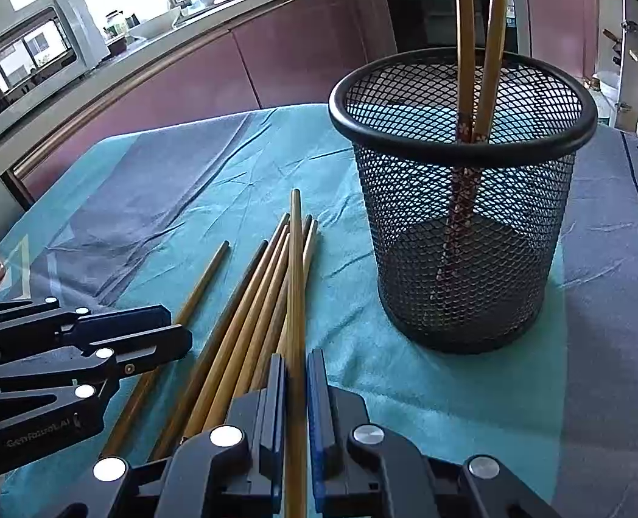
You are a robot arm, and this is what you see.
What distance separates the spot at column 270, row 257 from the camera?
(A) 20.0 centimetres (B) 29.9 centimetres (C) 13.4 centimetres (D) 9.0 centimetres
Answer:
A
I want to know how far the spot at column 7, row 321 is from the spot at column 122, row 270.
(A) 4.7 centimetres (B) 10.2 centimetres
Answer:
B
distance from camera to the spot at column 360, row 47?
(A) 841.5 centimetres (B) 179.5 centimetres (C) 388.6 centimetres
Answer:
B
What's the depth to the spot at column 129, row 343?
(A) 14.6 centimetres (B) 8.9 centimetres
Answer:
A
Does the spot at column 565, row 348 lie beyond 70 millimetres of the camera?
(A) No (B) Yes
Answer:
B
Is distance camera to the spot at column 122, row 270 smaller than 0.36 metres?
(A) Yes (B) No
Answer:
A
